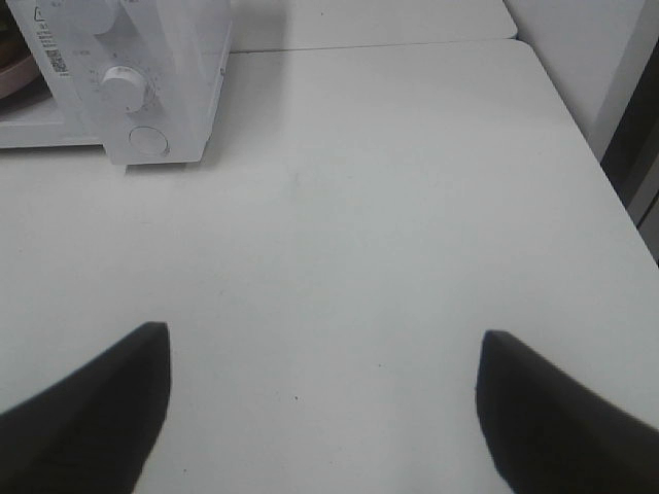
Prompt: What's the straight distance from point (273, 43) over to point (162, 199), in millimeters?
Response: Approx. 313 millimeters.

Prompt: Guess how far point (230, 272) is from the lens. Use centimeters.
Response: Approx. 44.4 centimeters.

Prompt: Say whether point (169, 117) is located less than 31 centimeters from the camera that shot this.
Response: No.

